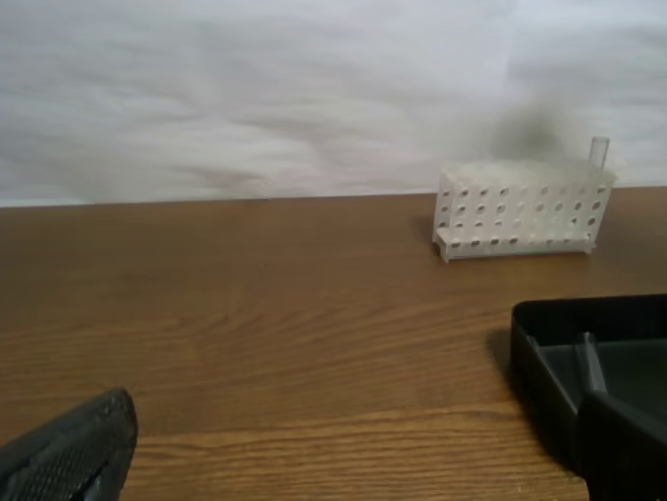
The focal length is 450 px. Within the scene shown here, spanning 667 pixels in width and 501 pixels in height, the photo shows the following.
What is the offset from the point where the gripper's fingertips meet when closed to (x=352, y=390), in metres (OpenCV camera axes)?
(0.010, 0.066, 0.232)

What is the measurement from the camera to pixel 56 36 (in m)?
0.52

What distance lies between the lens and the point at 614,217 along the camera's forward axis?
0.58 metres

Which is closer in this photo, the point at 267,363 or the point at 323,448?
the point at 323,448

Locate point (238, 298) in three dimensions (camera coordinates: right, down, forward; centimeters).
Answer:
(-8.9, 4.5, 43.0)

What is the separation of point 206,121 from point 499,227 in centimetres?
38.0

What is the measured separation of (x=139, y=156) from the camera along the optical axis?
593 millimetres

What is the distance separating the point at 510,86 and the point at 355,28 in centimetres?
22.1

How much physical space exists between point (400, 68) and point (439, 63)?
0.165ft

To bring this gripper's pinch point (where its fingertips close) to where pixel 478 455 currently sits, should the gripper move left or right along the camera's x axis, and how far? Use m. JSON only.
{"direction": "right", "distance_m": 0.088}

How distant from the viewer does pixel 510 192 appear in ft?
1.50

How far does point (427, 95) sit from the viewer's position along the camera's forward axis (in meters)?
0.58

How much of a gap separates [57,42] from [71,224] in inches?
8.20

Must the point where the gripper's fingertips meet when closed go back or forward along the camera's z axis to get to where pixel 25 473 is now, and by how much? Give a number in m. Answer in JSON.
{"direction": "back", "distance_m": 0.028}

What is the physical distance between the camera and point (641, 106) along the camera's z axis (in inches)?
24.14

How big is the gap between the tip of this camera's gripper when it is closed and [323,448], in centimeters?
21.1

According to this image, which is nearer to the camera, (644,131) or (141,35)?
(141,35)

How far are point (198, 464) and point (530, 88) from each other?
58.1 cm

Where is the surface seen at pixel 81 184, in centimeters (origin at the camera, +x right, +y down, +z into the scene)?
(-33.1, -8.7, 60.5)

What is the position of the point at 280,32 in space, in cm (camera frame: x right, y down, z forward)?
(-6.2, -25.6, 53.1)

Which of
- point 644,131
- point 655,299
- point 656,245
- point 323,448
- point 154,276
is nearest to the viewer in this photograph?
point 323,448

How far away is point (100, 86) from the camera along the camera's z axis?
0.55m

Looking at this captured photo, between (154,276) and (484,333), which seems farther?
(154,276)

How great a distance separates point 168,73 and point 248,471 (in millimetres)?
462

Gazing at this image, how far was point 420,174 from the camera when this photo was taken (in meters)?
0.64

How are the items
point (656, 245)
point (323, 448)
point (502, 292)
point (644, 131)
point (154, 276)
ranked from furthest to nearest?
1. point (644, 131)
2. point (656, 245)
3. point (154, 276)
4. point (502, 292)
5. point (323, 448)

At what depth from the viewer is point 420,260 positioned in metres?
0.49
